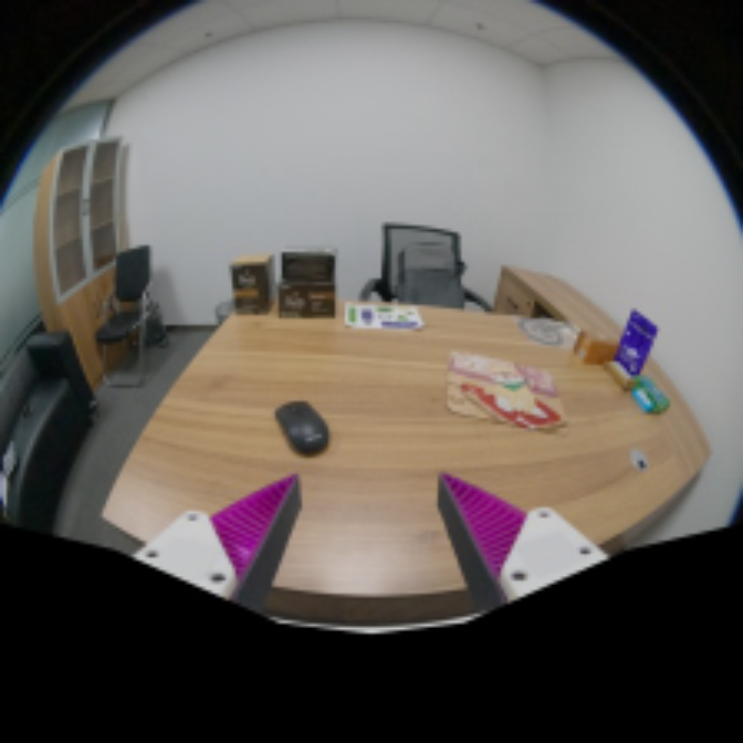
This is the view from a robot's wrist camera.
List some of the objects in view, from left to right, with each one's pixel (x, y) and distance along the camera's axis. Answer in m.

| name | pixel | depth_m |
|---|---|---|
| black and brown box | [253, 276] | 0.660 |
| black and brown box | [296, 300] | 0.690 |
| black computer mouse | [300, 422] | 0.397 |
| black mesh office chair | [422, 263] | 1.335 |
| orange brown small box | [592, 349] | 0.643 |

